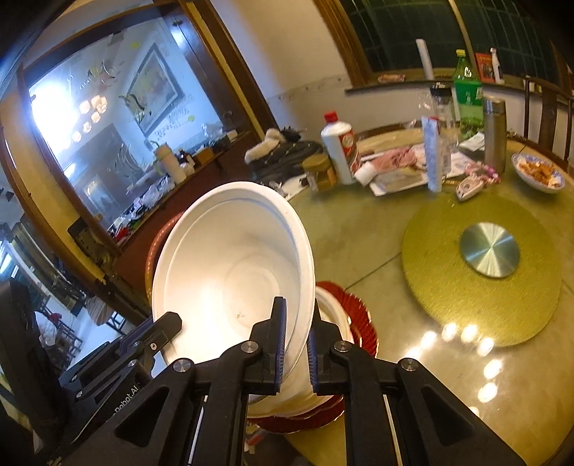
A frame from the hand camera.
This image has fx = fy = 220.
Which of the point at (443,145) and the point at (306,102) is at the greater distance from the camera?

The point at (306,102)

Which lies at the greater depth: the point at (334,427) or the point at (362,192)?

The point at (362,192)

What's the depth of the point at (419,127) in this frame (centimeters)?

68.5 cm

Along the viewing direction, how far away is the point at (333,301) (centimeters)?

20.7 cm

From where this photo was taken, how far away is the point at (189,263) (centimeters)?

18.0 cm

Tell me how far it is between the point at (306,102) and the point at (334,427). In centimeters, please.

198.4 cm

